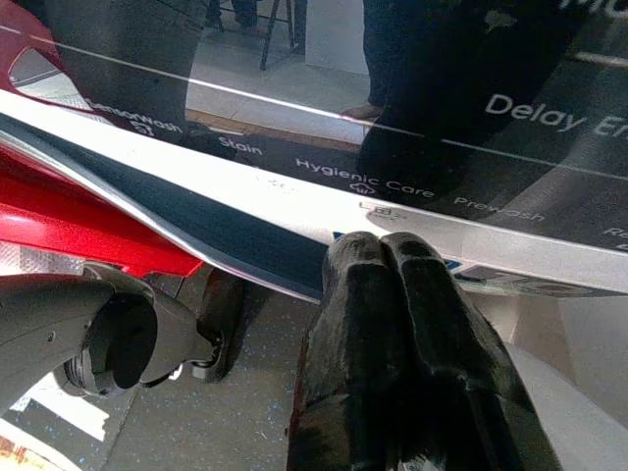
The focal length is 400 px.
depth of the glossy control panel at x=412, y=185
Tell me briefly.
97 mm or so.
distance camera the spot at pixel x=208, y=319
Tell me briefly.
Around 652 mm.
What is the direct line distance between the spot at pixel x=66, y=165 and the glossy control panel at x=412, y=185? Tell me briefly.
115 mm or so.
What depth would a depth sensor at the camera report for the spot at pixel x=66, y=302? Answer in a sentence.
It's 277 mm away.
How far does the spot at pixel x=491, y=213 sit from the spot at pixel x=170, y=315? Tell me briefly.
Close to 367 mm.
